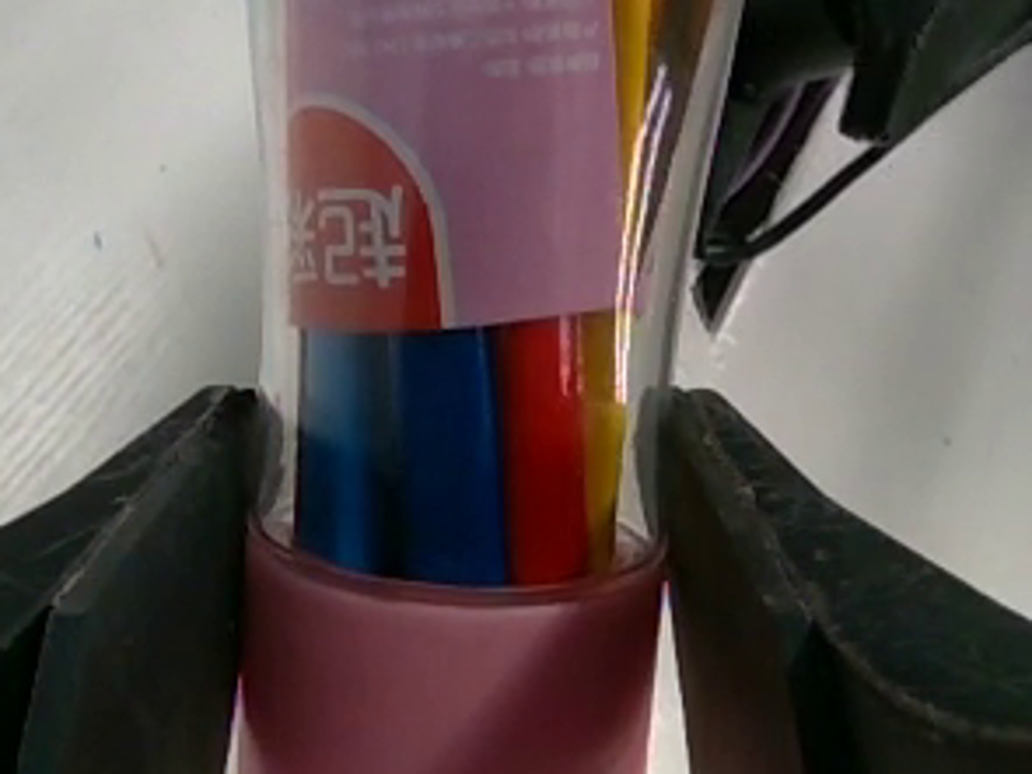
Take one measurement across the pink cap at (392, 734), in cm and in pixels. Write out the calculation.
Real span ≈ 3.8 cm
Edges: (244, 726), (645, 750)
Span in the image = √((645 - 244)² + (750 - 726)²) = 402 px
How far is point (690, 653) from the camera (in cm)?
12.6
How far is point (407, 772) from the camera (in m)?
0.118
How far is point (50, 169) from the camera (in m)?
0.339
